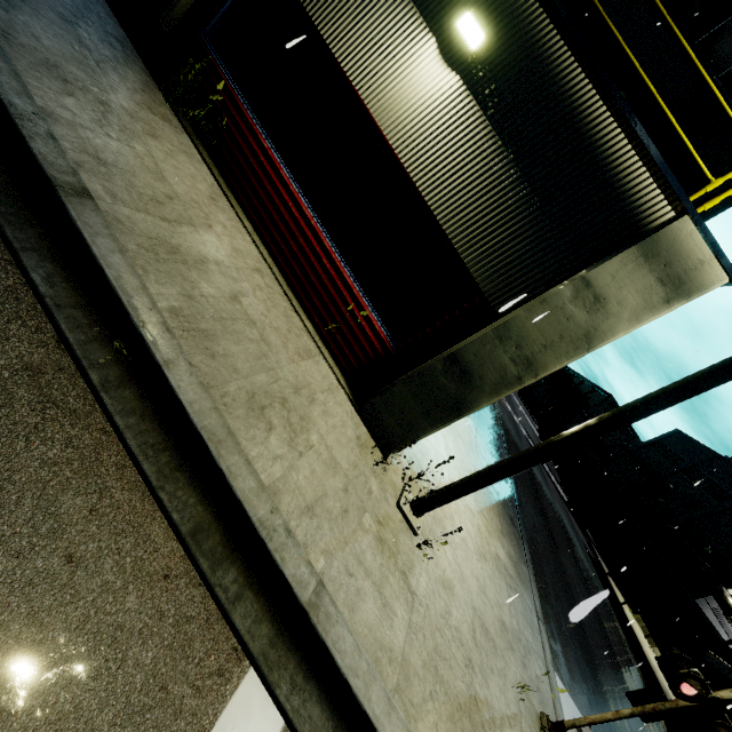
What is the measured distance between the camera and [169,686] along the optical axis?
215 cm

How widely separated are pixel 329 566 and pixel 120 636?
67.6 inches

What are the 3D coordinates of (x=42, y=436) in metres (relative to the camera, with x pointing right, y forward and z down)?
(-2.01, 2.28, 0.44)

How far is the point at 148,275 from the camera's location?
11.1 feet

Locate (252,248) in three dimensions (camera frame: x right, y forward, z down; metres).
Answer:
(-1.73, 5.57, -1.78)

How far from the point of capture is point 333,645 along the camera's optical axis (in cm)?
292

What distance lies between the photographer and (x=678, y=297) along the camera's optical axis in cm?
452

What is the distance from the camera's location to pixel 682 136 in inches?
179

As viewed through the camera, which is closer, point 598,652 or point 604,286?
point 604,286

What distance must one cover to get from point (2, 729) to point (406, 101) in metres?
6.89

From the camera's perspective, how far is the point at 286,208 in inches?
238

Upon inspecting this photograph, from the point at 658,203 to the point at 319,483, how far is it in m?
5.37

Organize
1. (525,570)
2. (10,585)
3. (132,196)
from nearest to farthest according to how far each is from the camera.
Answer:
(10,585) < (132,196) < (525,570)

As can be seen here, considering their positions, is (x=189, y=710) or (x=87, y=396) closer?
(x=189, y=710)

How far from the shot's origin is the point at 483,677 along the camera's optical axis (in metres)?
4.65

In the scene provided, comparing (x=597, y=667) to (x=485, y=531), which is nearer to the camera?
(x=485, y=531)

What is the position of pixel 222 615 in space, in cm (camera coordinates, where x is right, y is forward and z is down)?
(-102, 261, 178)

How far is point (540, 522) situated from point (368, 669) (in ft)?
52.6

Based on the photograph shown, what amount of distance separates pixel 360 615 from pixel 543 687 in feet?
16.7

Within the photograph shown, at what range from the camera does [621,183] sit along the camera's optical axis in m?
4.69

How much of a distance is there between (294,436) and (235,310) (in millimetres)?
1638

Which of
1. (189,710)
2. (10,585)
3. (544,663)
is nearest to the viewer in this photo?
(10,585)

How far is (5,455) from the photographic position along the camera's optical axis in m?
2.07
